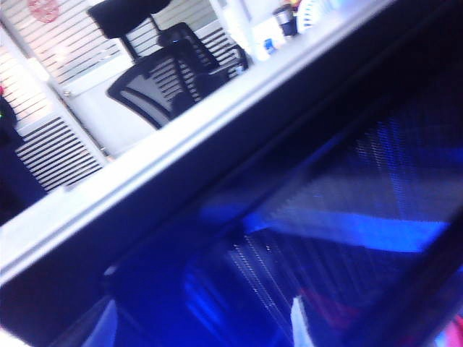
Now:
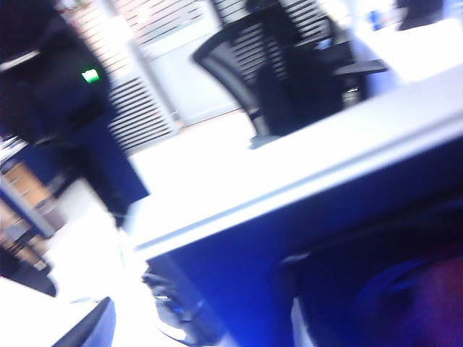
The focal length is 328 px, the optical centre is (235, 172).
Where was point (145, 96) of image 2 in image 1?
[69, 135]
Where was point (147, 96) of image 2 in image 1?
[71, 135]
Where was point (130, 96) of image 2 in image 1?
[53, 137]
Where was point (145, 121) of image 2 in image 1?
[73, 160]
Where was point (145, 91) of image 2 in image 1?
[69, 130]
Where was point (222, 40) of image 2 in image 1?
[137, 73]
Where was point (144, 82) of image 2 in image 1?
[66, 121]
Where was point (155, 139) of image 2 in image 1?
[86, 176]
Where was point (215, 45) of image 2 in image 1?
[132, 78]
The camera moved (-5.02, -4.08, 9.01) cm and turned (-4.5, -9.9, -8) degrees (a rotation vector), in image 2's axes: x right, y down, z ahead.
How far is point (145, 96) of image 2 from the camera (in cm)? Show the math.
In image 1: (69, 135)
Lens distortion: small
Corrected for the turn = (69, 135) rotated by (4.5, 9.9, 8) degrees = (141, 94)
Shift in x = 141 − 145 = -4 px, too small to triangulate
Depth ≈ 306.6 cm
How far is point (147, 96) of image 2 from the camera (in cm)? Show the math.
In image 1: (71, 135)
Lens distortion: small
Corrected for the turn = (71, 135) rotated by (4.5, 9.9, 8) degrees = (143, 94)
Shift in x = 143 − 147 = -4 px, too small to triangulate
Depth ≈ 307.2 cm
